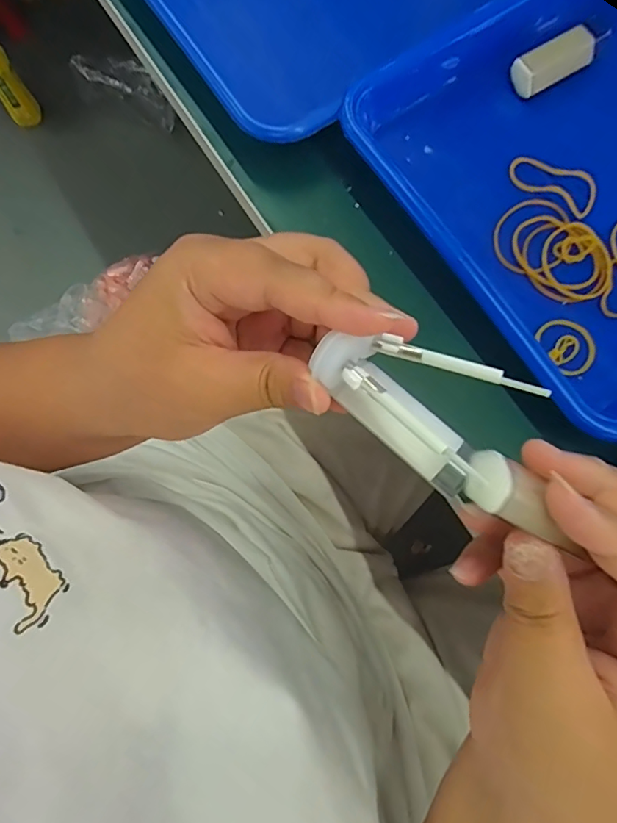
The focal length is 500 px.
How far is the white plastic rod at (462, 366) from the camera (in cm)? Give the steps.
Endpoints: (374, 342), (548, 390)
Real span: about 6.7 cm
Span in pixels = sqrt((548 - 374)^2 + (390 - 342)^2) = 180 px
Distance from the camera = focal length * real span / span in pixels = 500 * 6.7 / 180 = 18.6 cm
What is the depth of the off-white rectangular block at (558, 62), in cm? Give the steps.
Endpoints: (511, 84), (595, 38)
Real span: about 5.8 cm
Span in pixels = sqrt((595 - 511)^2 + (84 - 38)^2) = 96 px
Distance from the camera = focal length * real span / span in pixels = 500 * 5.8 / 96 = 30.2 cm
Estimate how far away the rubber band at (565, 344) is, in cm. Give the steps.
Endpoints: (547, 321), (586, 373)
Real span: about 3.5 cm
Span in pixels = sqrt((586 - 547)^2 + (373 - 321)^2) = 65 px
Distance from the camera = focal length * real span / span in pixels = 500 * 3.5 / 65 = 26.9 cm
